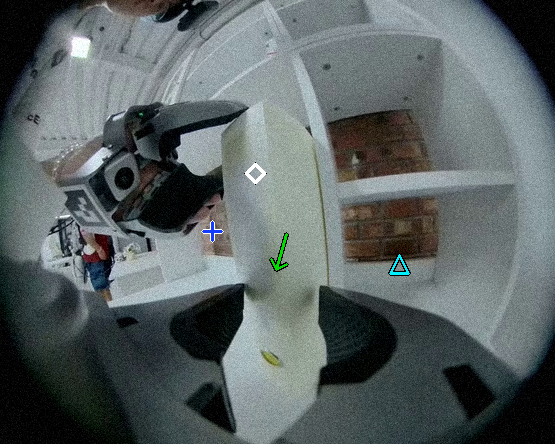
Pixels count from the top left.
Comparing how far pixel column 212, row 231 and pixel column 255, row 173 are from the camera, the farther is pixel column 212, row 231.
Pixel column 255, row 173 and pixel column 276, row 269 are 0.062 m apart.
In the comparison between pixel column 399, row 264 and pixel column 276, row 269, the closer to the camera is pixel column 276, row 269.
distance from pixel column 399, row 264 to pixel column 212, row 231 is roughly 0.834 m
